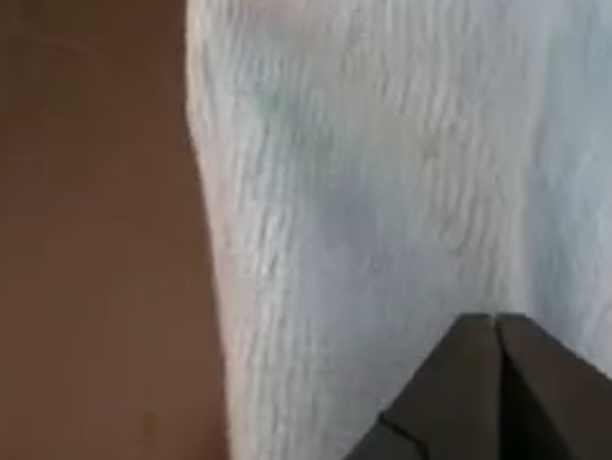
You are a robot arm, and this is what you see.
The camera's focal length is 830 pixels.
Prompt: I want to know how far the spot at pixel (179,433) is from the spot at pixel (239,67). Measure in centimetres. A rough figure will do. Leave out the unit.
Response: 6

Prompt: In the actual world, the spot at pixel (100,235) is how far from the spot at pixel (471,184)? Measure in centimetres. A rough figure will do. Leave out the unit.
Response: 6

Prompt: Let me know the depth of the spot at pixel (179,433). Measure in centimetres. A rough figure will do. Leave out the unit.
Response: 12

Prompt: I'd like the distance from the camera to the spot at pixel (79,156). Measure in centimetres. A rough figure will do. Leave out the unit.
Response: 13

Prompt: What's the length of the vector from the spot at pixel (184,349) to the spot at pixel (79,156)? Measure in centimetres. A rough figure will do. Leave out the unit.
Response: 3

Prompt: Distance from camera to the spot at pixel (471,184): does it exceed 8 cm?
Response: Yes.

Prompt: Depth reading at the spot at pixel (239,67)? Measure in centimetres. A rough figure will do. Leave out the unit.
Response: 13

